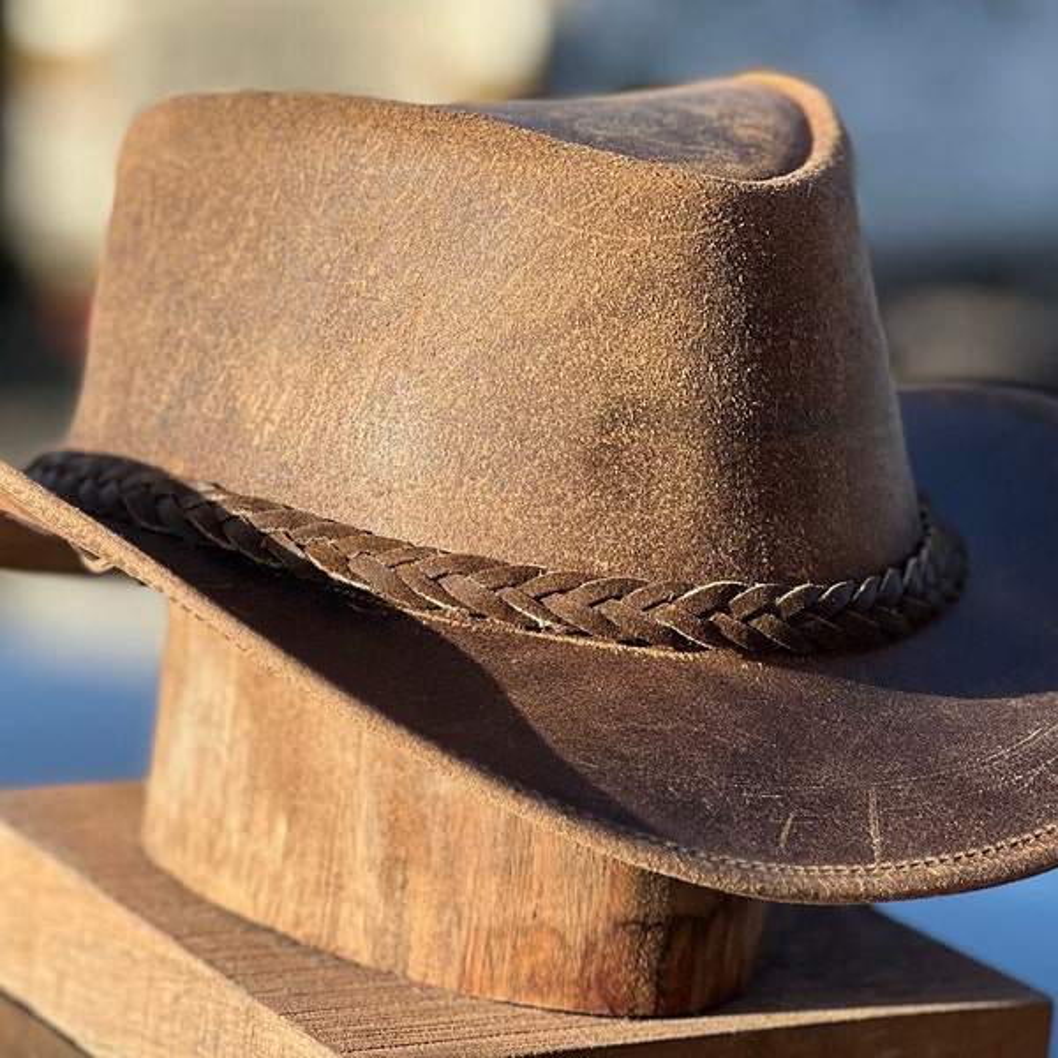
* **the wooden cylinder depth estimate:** 67.4 centimeters
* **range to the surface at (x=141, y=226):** 70.5 centimeters
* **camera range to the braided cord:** 64.2 centimeters
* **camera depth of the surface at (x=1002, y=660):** 71.0 centimeters
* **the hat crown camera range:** 65.1 centimeters
